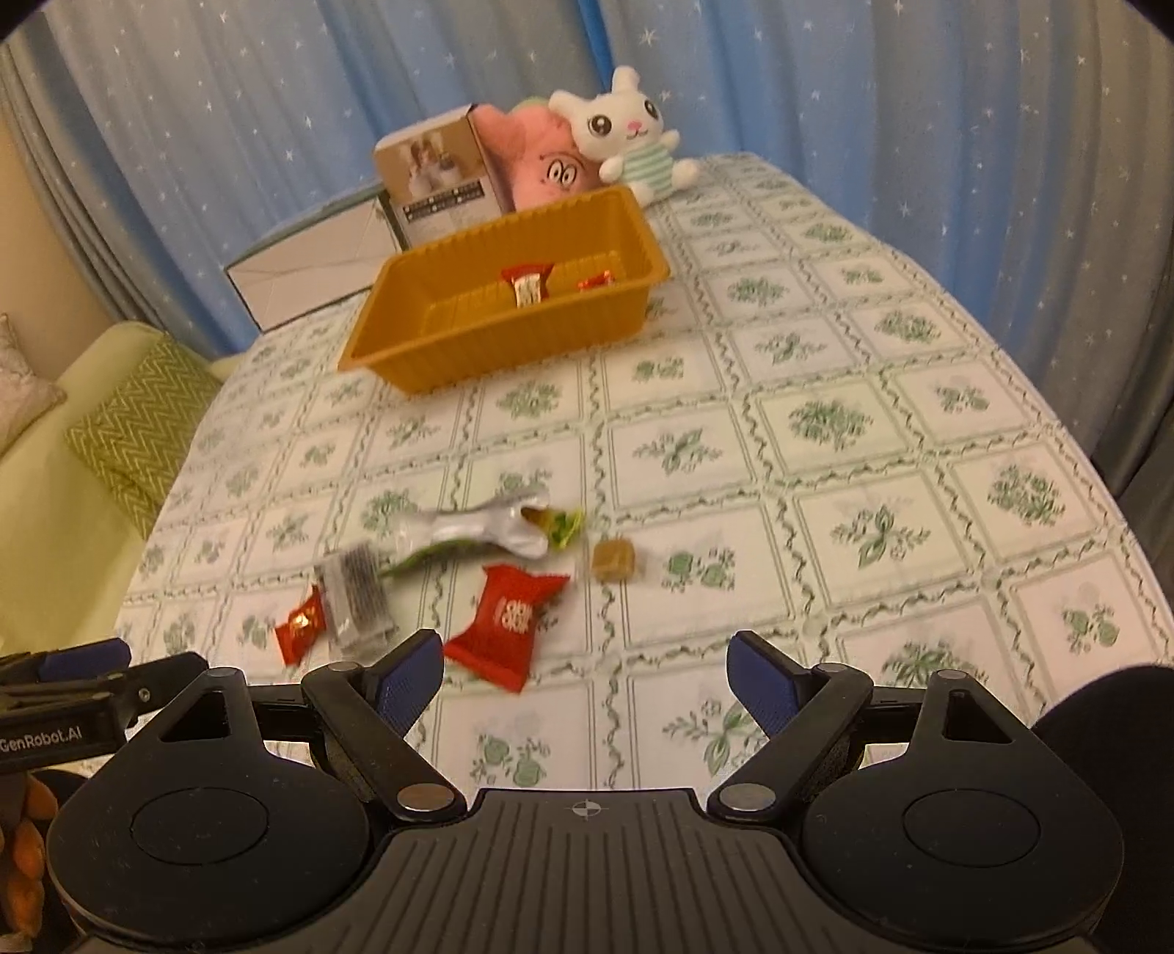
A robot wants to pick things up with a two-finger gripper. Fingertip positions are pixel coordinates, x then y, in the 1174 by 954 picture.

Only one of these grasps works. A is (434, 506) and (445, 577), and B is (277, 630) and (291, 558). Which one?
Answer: A

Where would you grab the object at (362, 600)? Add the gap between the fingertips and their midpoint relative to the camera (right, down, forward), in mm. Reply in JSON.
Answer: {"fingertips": [[412, 500], [442, 583]], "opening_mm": 81, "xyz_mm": [-102, 19, 339]}

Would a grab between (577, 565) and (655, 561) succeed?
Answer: Yes

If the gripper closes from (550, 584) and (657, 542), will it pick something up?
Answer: No

